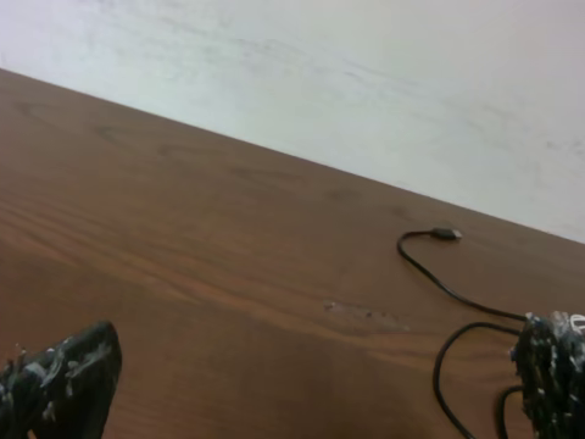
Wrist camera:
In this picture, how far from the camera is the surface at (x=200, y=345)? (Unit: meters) 0.295 m or so.
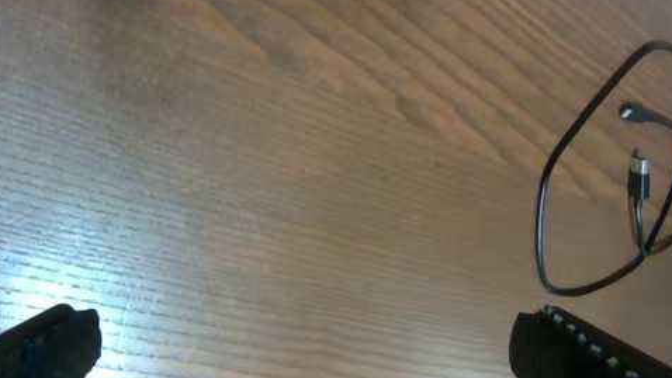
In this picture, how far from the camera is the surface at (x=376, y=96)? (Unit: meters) 0.252 m or so.
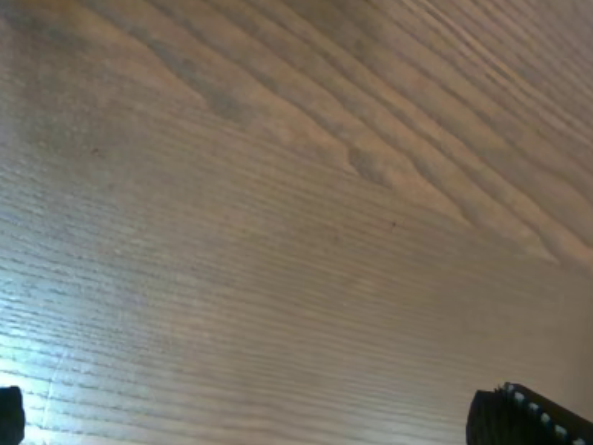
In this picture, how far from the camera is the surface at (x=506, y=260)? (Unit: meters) 0.346 m or so.
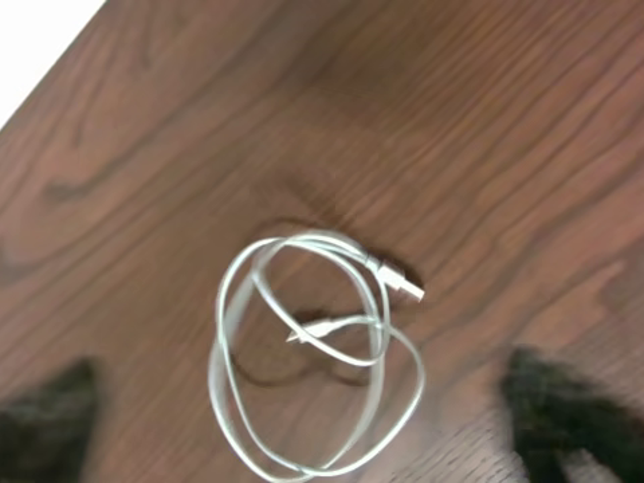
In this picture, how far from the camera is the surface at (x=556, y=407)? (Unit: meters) 0.079 m or so.
